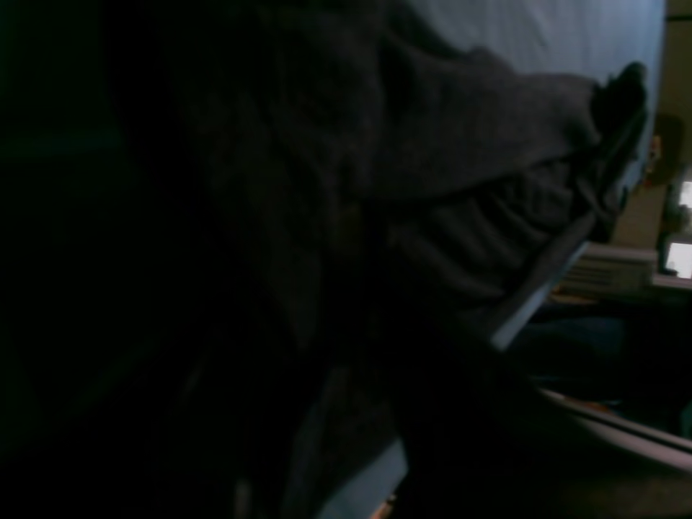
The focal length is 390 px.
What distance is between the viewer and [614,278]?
926 mm

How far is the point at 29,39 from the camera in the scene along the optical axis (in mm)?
68

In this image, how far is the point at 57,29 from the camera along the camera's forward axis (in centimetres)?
7.1

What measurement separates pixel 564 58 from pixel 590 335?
80.1cm

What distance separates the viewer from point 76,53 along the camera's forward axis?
0.074m

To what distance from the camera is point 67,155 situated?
0.076m

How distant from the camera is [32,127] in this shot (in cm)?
7.1

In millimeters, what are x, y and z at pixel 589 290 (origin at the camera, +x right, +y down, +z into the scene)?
(613, 79, 999)

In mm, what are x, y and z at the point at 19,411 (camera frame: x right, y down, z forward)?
(-66, 31, 77)

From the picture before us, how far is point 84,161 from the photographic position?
79 millimetres

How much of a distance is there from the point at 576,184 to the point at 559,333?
2.498ft

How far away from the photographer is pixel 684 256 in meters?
1.368

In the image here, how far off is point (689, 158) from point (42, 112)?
2033mm

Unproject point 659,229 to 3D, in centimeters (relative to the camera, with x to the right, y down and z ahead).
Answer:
(118.2, -11.2, 149.4)

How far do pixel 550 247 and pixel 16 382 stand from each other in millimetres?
333

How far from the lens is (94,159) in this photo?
0.081 meters

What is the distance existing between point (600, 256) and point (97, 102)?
1081 millimetres
